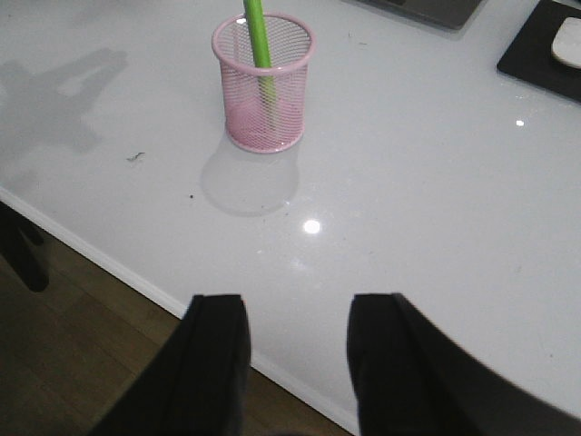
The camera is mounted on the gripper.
1. depth check: the point at (x=420, y=363) beyond the point at (x=568, y=216)?
no
2. the depth at the point at (x=503, y=239)? Answer in a sentence.
In camera coordinates, the point at (x=503, y=239) has a depth of 398mm.
3. Along the viewing direction, how far away is the point at (x=284, y=321)? Answer in a sentence.
The picture puts the point at (x=284, y=321) at a depth of 343mm.
